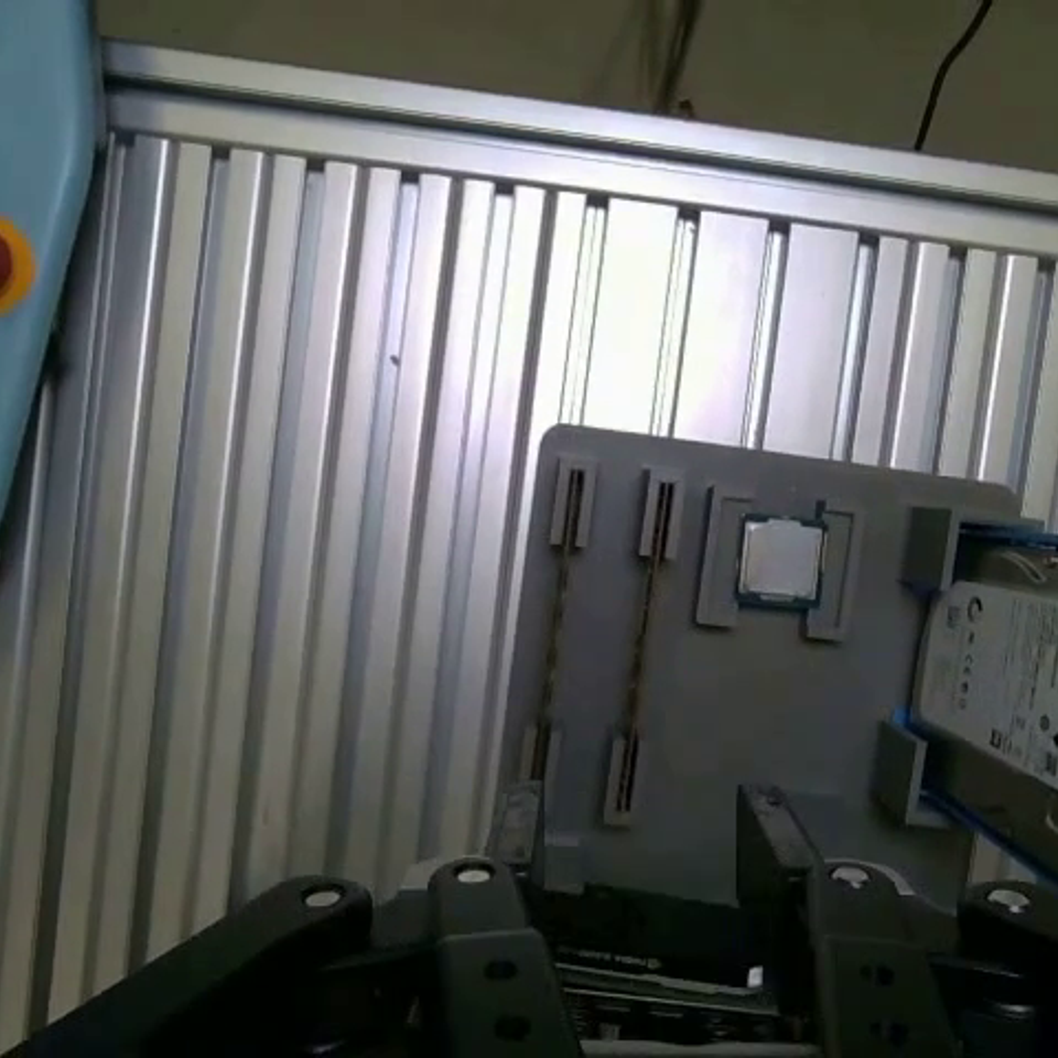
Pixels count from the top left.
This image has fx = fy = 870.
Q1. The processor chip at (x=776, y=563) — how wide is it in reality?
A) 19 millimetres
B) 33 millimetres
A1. B)

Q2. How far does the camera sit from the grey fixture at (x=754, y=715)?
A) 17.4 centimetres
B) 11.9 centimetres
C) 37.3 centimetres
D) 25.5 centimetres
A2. C)

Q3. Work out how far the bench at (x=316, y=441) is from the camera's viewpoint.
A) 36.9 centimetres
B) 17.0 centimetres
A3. A)

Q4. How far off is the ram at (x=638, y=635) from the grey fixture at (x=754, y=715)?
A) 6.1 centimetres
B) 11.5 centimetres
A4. A)

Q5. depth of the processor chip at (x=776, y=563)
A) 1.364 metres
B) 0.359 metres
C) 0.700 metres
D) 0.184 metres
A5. B)

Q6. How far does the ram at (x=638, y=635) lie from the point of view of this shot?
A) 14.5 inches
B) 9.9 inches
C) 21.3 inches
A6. A)

